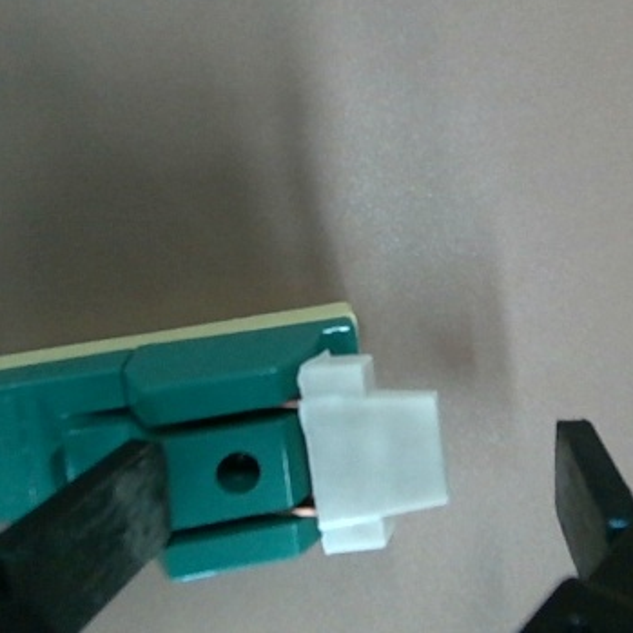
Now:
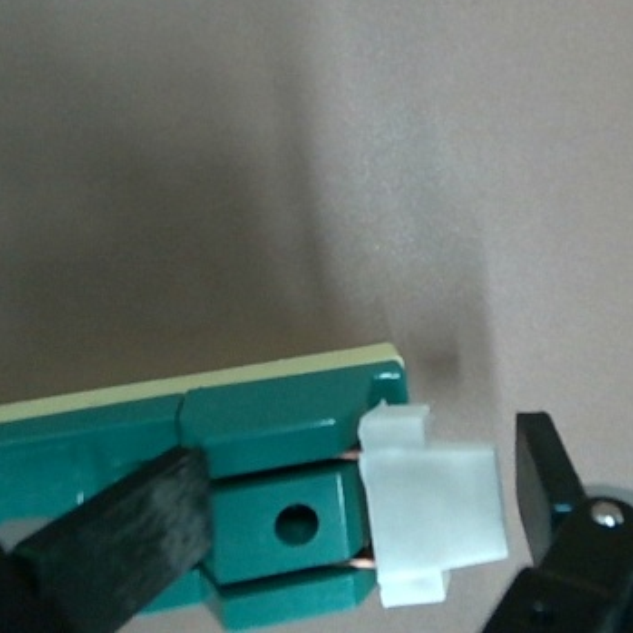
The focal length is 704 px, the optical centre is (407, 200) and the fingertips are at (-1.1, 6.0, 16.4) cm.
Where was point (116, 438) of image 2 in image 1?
[62, 390]
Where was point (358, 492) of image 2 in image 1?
[299, 441]
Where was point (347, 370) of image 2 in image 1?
[298, 326]
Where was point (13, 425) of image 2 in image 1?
out of view
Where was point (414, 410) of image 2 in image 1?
[355, 359]
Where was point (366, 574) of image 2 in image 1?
[309, 523]
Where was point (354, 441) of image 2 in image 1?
[295, 389]
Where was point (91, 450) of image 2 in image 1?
[37, 403]
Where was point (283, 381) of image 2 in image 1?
[234, 337]
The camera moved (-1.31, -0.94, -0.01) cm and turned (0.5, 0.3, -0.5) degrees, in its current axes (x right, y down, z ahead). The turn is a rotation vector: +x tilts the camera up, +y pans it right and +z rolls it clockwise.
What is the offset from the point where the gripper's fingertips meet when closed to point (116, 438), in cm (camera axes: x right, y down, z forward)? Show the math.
Match in image 1: (62, 390)
Lens distortion: small
Corrected for the turn = (62, 390) rotated by (-0.5, -0.3, 0.5) degrees = (55, 394)
Parallax in x = 55 - 116 = -61 px
Pixels from centre = 55 - 407 = -352 px
Depth = (focal length * move right - pixels from centre * move ahead) / parallax = (704 * (-1.31) - (-352) * (-0.01)) / (-61) = (-922.24 - 3.52) / (-61) = -925.76 / (-61) = 15.2 cm
Right of the camera = (x - centre x) * depth / focal length = (116 - 407) * 15.2 / 704 = -6.3 cm
Down from the camera = (y - centre y) * depth / focal length = (438 - 200) * 15.2 / 704 = 5.1 cm
Offset = (right, down, depth) - fingertips = (-6.3, 5.1, 15.2) - (-1.1, 6.0, 16.4) = (-5.2, -0.9, -1.2) cm
Would the fingertips close on that exact spot? no
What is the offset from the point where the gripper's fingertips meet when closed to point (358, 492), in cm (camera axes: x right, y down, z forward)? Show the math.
Match in image 1: (299, 441)
Lens distortion: small
Corrected for the turn = (299, 441) rotated by (-0.5, -0.3, 0.5) degrees = (293, 447)
Parallax in x = 293 - 358 = -65 px
Pixels from centre = 293 - 407 = -114 px
Depth = (focal length * move right - pixels from centre * move ahead) / parallax = (704 * (-1.31) - (-114) * (-0.01)) / (-65) = (-922.24 - 1.14) / (-65) = -923.38 / (-65) = 14.2 cm
Right of the camera = (x - centre x) * depth / focal length = (358 - 407) * 14.2 / 704 = -1.0 cm
Down from the camera = (y - centre y) * depth / focal length = (492 - 200) * 14.2 / 704 = 5.9 cm
Offset = (right, down, depth) - fingertips = (-1.0, 5.9, 14.2) - (-1.1, 6.0, 16.4) = (0.1, -0.1, -2.2) cm
Would the fingertips close on that exact spot? yes
